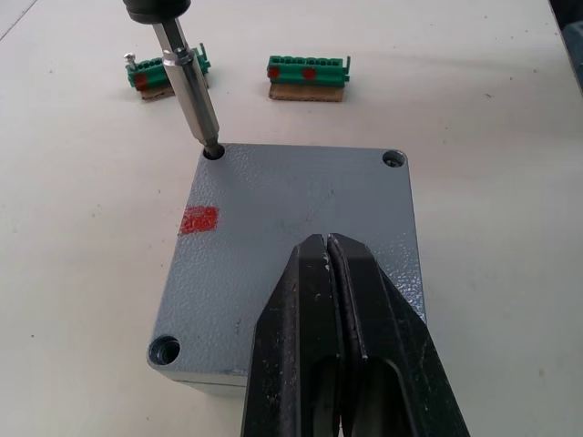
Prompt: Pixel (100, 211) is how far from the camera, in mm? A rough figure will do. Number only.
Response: 178

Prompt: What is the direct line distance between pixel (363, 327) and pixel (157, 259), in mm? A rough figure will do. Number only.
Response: 126

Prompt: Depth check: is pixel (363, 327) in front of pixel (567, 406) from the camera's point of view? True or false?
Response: True

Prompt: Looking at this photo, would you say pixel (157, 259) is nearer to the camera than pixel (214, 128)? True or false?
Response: False

